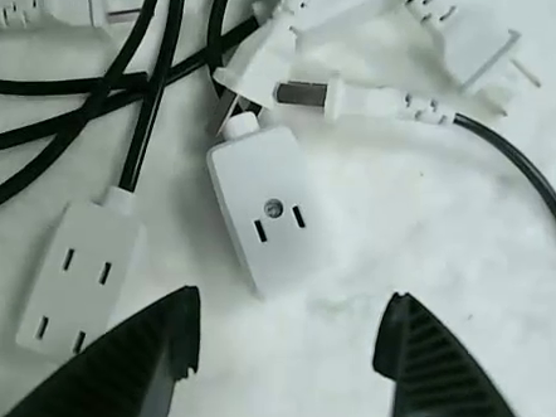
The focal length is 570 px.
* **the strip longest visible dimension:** 5.5 centimeters
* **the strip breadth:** 2.6 centimeters
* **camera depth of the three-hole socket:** 16.9 centimeters
